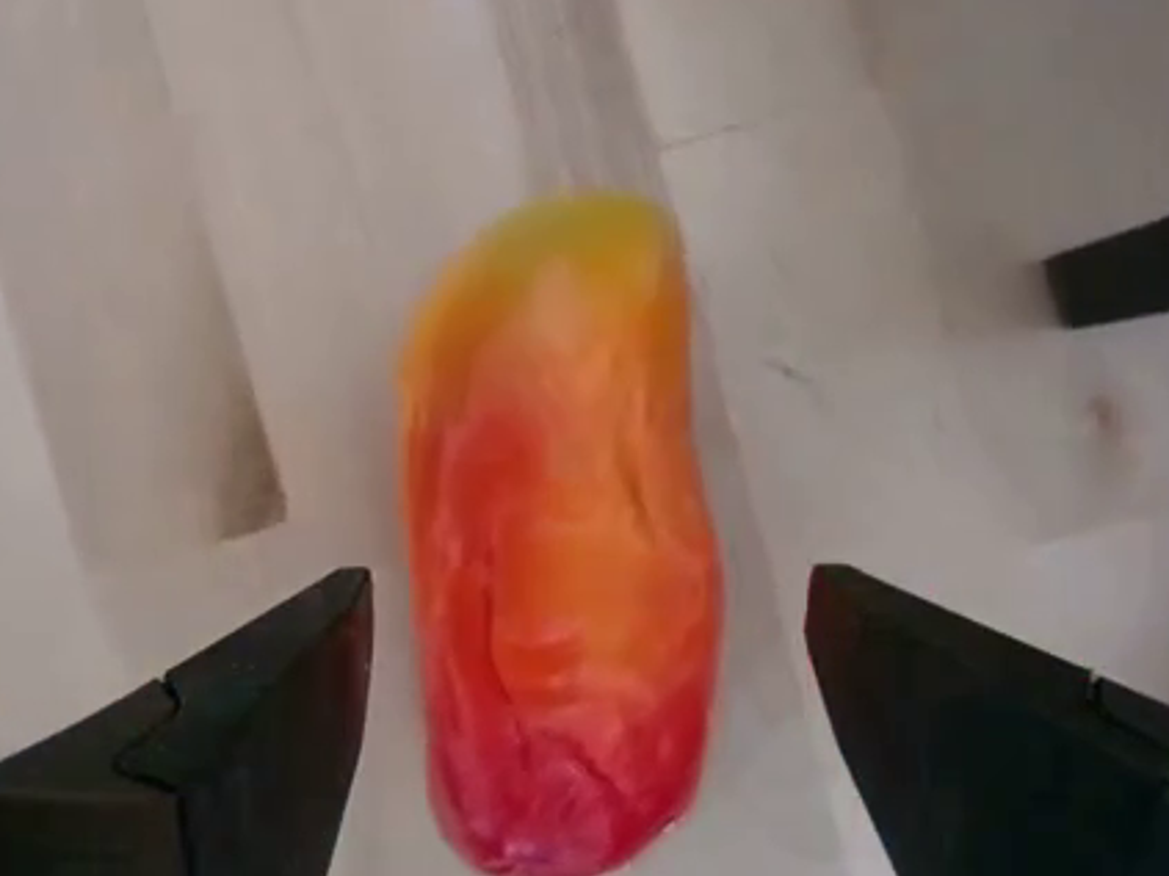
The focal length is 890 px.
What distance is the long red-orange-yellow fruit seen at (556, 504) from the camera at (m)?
Its depth is about 0.134 metres.

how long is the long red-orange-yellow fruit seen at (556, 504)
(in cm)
About 11.0 centimetres.

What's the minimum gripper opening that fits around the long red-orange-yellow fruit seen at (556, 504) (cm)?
Just about 4.8 centimetres.

